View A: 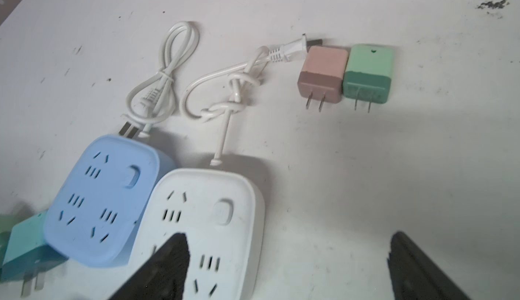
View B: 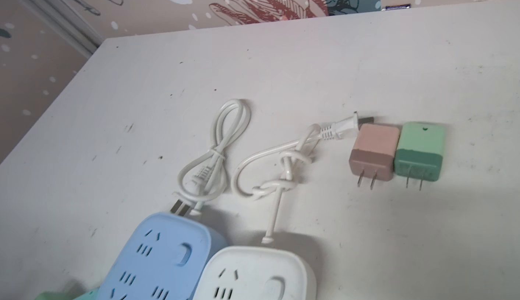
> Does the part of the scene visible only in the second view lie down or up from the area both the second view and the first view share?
up
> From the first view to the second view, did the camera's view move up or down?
up
